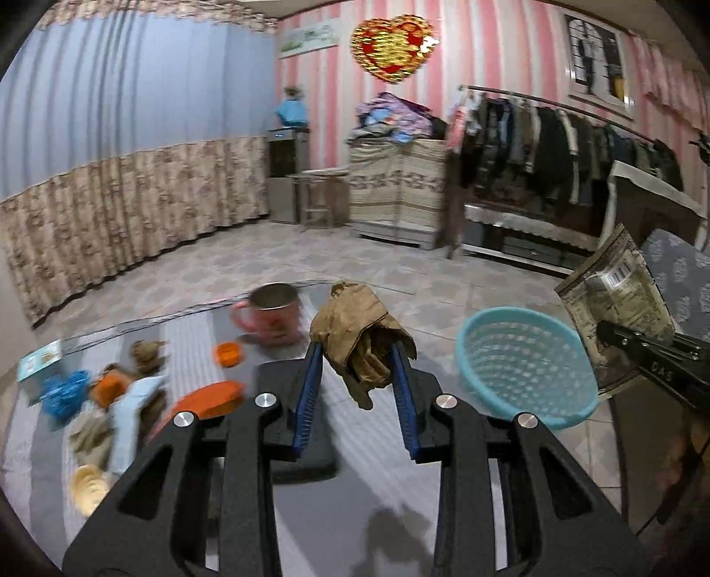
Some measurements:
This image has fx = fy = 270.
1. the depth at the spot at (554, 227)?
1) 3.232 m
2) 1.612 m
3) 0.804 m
2) 1.612 m
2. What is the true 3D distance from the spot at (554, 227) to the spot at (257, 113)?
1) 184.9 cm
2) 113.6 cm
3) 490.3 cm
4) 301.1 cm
4) 301.1 cm
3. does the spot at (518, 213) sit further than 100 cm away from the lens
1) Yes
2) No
1) Yes
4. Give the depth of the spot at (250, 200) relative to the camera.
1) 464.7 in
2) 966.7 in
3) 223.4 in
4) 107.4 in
4) 107.4 in
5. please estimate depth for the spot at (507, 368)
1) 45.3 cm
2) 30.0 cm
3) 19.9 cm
1) 45.3 cm
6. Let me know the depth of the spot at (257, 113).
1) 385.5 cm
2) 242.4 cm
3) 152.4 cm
2) 242.4 cm
